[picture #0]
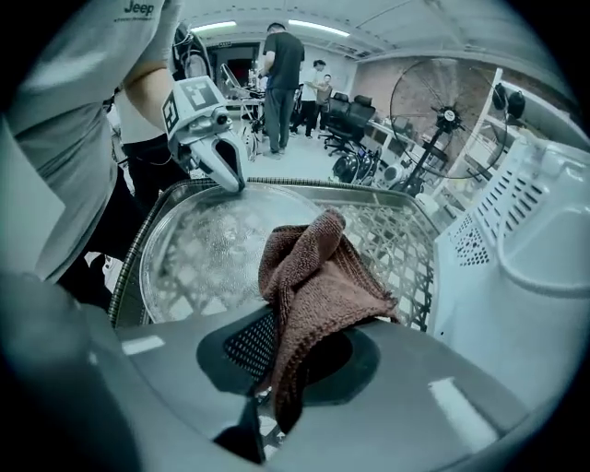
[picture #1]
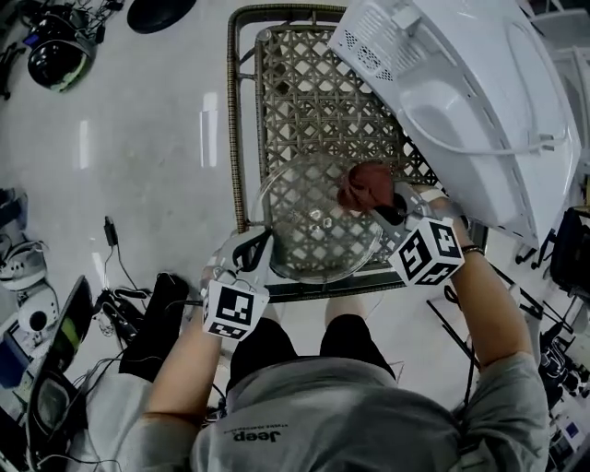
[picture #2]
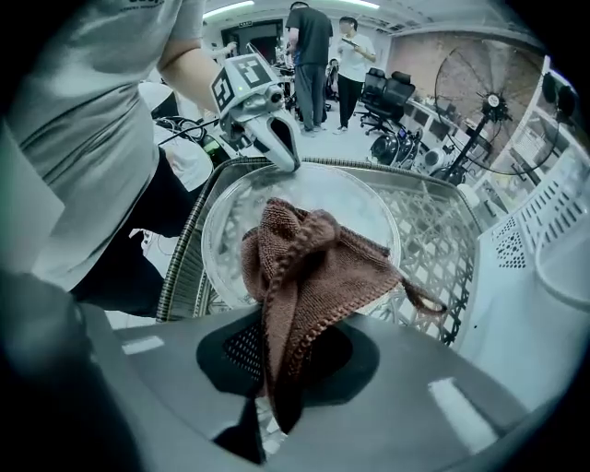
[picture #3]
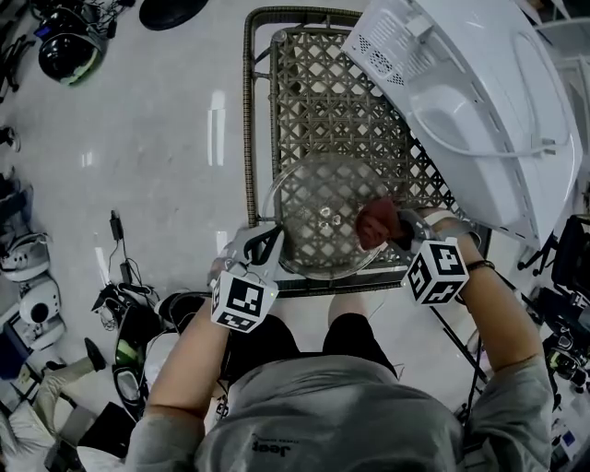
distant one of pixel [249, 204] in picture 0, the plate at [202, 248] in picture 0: Pixel [249, 204] in picture 0.
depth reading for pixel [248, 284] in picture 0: 15 centimetres.
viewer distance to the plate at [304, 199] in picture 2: 23 centimetres.
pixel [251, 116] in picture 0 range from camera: 166 centimetres.
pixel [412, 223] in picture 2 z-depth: 20 centimetres.
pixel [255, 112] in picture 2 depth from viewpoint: 17 centimetres.
